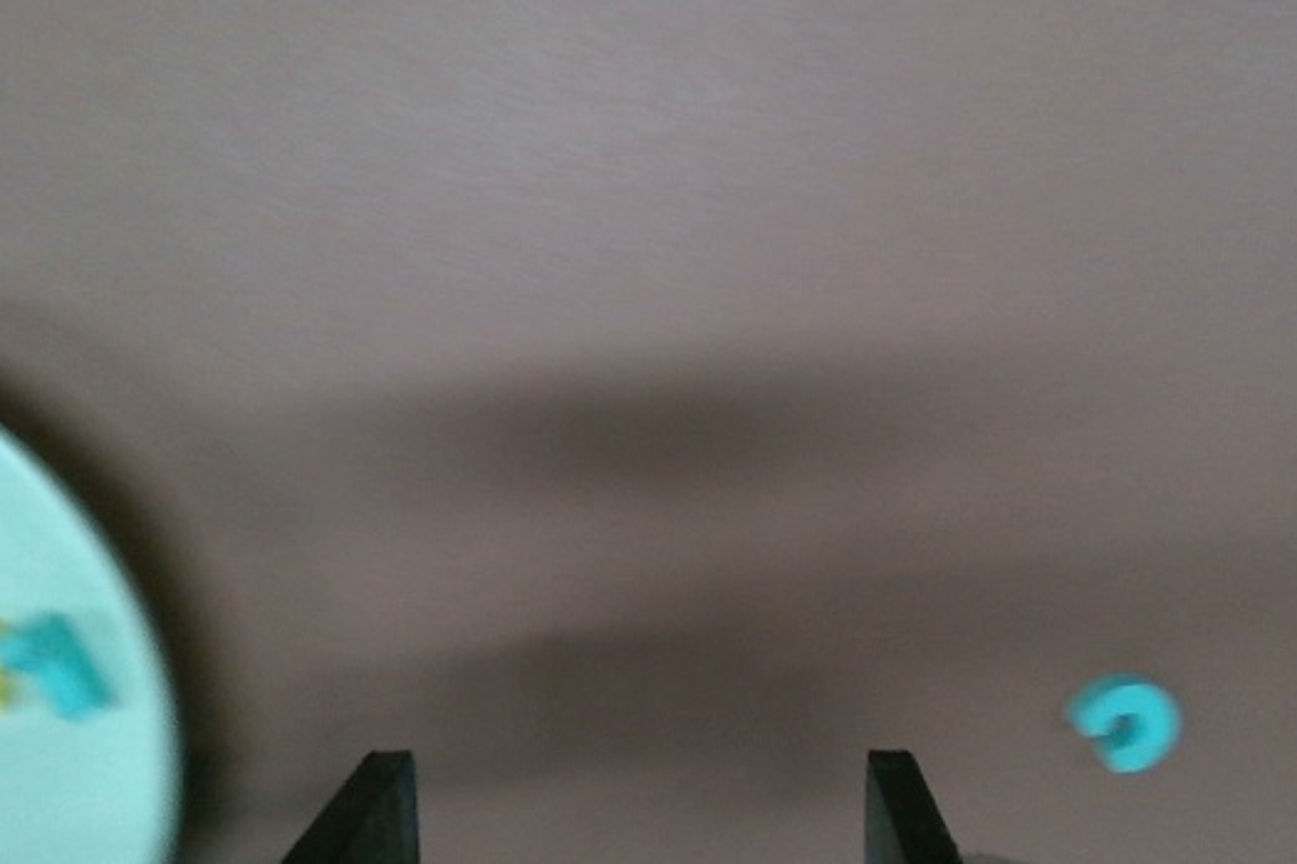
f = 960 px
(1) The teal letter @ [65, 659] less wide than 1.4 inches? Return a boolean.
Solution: true
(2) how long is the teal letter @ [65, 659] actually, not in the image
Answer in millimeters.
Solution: about 26 millimeters
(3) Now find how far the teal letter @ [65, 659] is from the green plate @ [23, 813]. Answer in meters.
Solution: about 0.041 meters
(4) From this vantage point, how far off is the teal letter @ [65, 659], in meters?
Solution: about 0.215 meters
